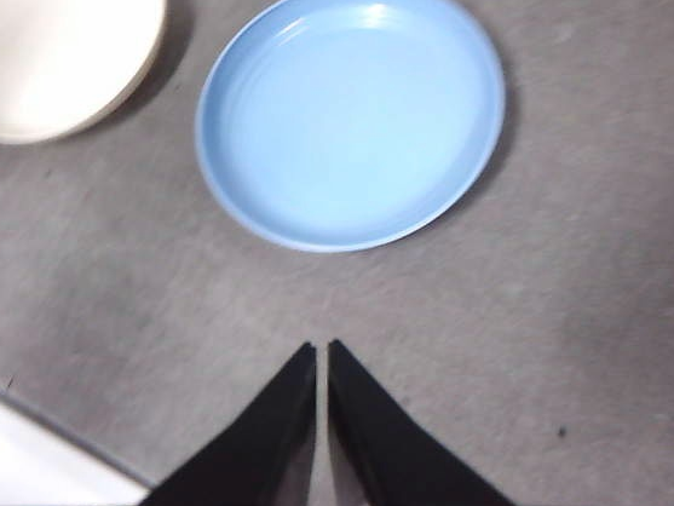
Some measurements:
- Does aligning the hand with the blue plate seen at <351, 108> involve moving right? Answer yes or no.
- yes
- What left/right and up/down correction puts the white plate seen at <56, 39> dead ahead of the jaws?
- left by 220 millimeters, up by 54 millimeters
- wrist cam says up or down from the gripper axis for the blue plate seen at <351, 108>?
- up
